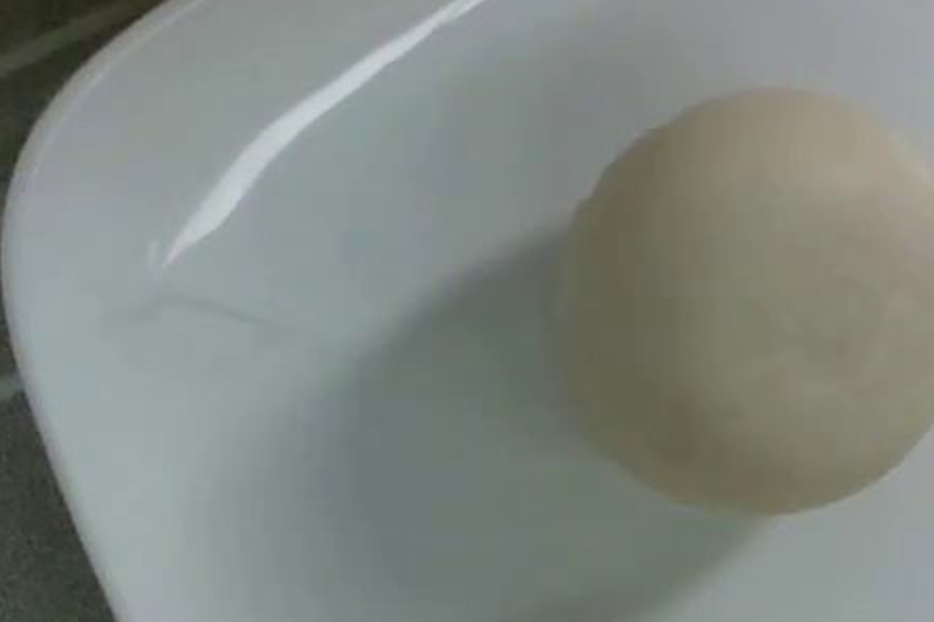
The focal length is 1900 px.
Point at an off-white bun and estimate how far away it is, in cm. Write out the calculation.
Pixel: (764, 296)
Edge pixels: (746, 512), (784, 92)
Size in pixels = sqrt((784 - 746)^2 + (512 - 92)^2) = 422 px
Actual size: about 5.1 cm
Depth = focal length * actual size / size in pixels = 1900 * 5.1 / 422 = 23.0 cm
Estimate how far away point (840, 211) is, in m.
0.222
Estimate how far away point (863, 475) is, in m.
0.228
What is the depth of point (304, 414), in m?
0.257
